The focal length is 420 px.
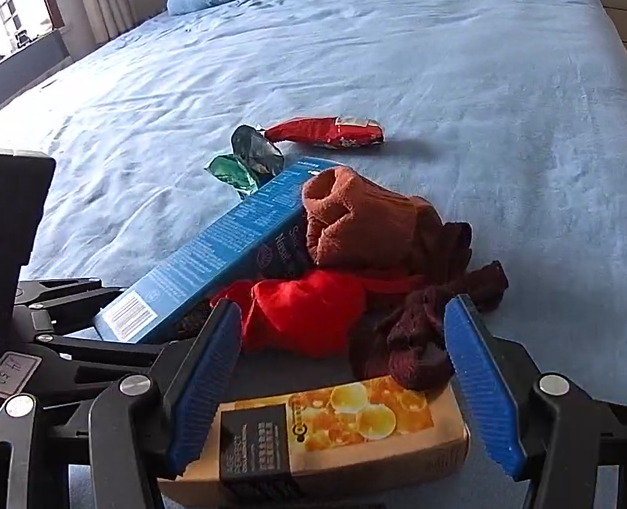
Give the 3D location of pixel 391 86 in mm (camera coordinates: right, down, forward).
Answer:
(86, -186, 431)

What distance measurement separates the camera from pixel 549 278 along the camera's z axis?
0.689 ft

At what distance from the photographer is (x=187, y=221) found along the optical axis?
330 millimetres

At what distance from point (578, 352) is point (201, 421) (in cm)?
17.8

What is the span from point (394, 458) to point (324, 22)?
77.9 cm

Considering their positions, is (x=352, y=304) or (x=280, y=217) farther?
(x=280, y=217)

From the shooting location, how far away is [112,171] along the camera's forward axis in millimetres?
454

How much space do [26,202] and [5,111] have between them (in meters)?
1.574

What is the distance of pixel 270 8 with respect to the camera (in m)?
1.000

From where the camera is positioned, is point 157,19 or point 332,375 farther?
point 157,19

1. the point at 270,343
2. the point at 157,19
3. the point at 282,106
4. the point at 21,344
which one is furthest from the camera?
the point at 157,19

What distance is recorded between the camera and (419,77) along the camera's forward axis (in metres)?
0.432

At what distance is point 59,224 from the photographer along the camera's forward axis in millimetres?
394

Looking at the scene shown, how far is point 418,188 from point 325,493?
8.54 inches

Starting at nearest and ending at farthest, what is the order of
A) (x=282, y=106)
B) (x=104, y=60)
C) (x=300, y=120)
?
(x=300, y=120) → (x=282, y=106) → (x=104, y=60)

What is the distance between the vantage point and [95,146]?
1.813ft

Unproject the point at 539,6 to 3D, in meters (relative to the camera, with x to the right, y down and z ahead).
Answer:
(0.407, -0.436, 0.570)

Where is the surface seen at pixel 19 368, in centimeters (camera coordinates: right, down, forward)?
(-11.1, 4.7, 12.6)

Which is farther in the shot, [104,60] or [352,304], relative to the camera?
[104,60]

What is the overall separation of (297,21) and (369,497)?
880 mm

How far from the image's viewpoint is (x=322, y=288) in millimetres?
194

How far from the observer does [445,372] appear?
0.148 m

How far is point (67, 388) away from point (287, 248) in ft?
0.433
